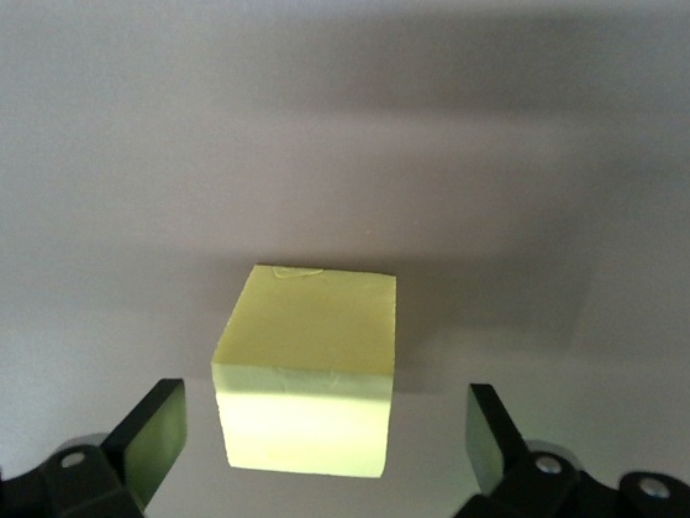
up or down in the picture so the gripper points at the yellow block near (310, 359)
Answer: Up
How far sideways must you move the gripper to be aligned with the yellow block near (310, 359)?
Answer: 0.5 cm left
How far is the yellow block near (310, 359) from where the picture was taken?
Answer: 16.0 cm
